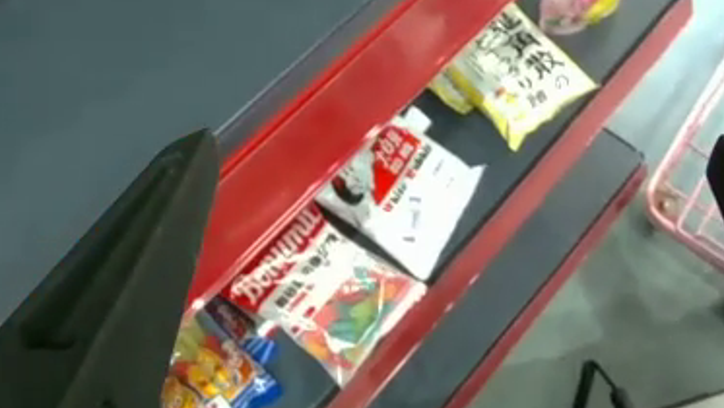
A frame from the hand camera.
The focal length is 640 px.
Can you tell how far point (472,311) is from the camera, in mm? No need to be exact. roughly 1035 millimeters
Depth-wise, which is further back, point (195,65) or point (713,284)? point (713,284)
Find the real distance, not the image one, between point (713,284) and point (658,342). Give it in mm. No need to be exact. roughly 155 millimeters
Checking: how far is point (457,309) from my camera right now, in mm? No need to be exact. roughly 1038 millimeters
